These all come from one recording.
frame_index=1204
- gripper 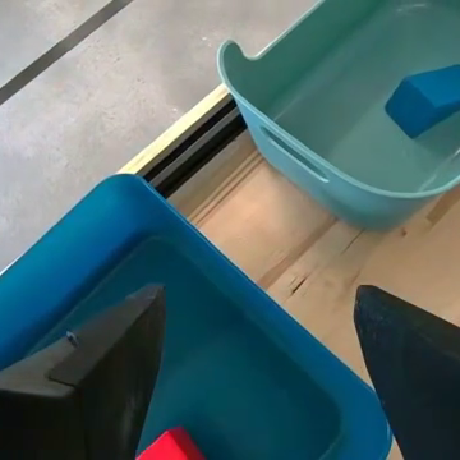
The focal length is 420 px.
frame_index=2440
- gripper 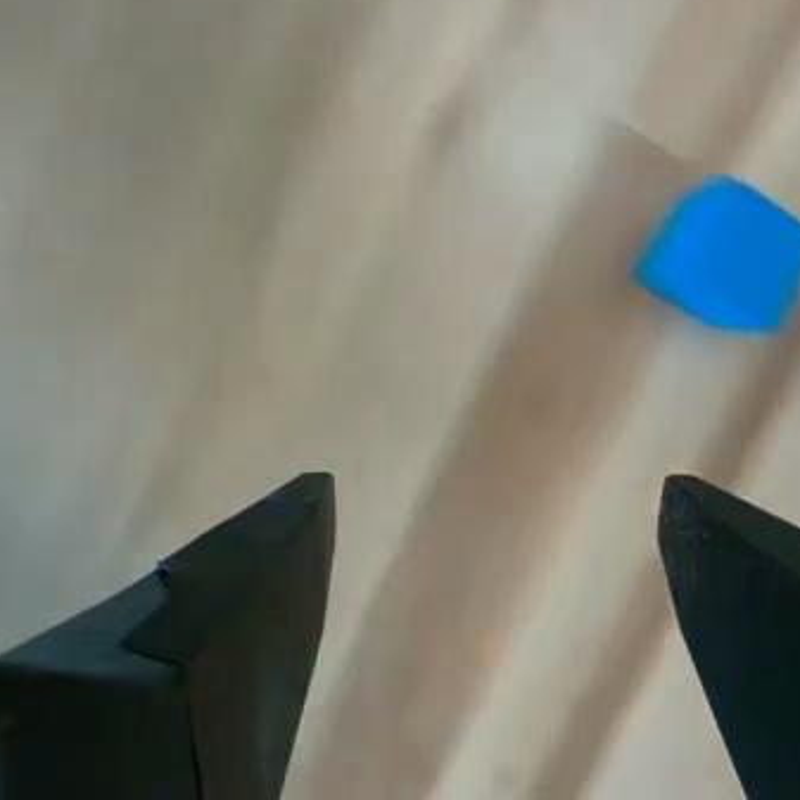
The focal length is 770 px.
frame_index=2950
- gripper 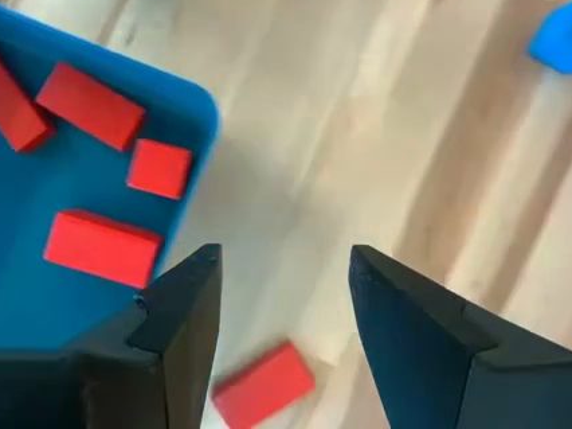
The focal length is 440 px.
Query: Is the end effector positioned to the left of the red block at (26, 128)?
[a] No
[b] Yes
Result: a
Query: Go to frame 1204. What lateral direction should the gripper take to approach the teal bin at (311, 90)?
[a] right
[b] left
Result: a
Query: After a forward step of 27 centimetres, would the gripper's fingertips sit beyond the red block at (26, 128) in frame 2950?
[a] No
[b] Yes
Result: b
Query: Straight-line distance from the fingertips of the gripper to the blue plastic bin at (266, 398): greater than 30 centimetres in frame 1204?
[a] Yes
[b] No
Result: b
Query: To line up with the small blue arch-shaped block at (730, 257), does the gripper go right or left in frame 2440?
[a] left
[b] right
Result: b
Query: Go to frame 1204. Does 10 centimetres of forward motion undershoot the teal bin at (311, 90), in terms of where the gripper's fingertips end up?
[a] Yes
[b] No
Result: a
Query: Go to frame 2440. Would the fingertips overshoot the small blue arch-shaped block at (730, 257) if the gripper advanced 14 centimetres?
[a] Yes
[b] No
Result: a
